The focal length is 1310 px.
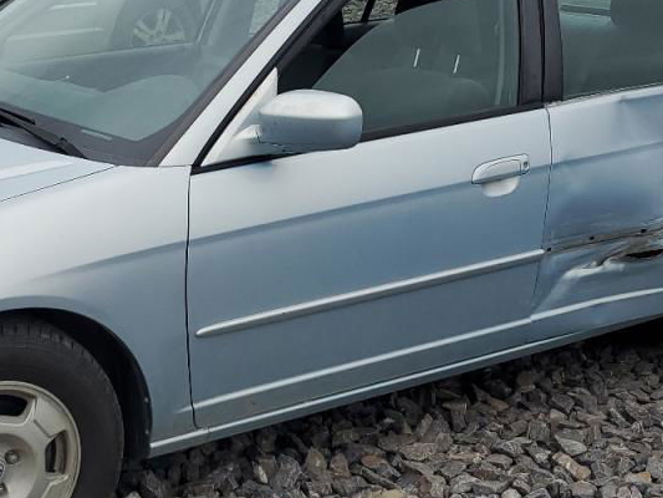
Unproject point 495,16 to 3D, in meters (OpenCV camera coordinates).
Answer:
(0.48, -0.69, 3.92)

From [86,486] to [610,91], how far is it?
203 cm

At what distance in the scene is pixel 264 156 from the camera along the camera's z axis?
3277 mm

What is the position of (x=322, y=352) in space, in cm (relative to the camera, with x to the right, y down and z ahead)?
(-3, 28, 351)

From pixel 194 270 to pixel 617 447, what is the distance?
1.67 metres

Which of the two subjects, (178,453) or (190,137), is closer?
(190,137)

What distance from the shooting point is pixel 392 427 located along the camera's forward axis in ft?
13.6

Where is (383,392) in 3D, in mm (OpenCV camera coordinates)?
(144, 406, 3735)

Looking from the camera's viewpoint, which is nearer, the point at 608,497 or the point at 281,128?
the point at 281,128

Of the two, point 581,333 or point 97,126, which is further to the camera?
point 581,333

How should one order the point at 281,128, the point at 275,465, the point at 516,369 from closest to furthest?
the point at 281,128 → the point at 275,465 → the point at 516,369

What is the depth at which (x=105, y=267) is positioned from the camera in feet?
9.87

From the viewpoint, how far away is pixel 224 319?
10.7 ft

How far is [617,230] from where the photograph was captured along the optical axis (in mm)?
4115

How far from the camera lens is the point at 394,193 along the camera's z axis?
3.52 meters

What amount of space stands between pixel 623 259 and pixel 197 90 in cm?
157

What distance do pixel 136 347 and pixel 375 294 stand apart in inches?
29.0

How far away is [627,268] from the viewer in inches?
166

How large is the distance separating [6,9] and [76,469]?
1.77 metres

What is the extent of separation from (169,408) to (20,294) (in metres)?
0.57

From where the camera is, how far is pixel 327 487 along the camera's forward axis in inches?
148

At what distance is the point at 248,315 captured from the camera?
10.8ft

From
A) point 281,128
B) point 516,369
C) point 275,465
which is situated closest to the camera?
point 281,128
